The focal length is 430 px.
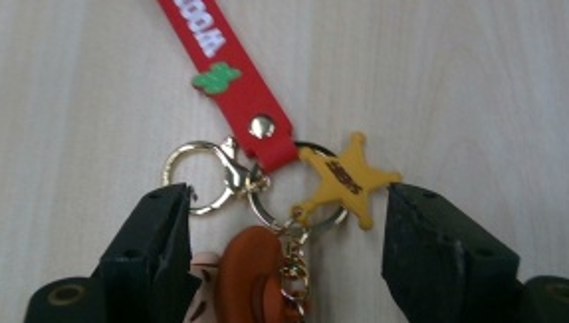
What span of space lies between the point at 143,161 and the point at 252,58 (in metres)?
0.049

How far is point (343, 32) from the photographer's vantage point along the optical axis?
145 millimetres

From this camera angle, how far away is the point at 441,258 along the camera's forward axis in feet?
0.251

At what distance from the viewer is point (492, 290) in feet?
0.229

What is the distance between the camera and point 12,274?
0.415ft

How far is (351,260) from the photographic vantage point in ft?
0.411

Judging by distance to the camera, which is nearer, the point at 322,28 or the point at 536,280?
the point at 536,280

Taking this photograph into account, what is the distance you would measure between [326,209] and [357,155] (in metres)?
0.018

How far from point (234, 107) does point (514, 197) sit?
0.283 ft

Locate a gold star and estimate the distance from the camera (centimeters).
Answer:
[347,179], 12.5 centimeters

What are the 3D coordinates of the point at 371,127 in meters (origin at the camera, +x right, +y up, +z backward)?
(0.027, 0.010, -0.136)

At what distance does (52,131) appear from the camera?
0.139 m

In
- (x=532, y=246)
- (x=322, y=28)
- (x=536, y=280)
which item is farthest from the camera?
(x=322, y=28)

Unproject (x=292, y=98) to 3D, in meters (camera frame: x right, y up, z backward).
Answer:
(0.002, 0.020, -0.139)

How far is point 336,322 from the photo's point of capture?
12.1cm

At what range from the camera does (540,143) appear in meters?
0.133

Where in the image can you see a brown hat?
(250, 312)

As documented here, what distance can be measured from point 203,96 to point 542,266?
0.112 m

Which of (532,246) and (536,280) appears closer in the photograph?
(536,280)

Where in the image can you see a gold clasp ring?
(195,179)
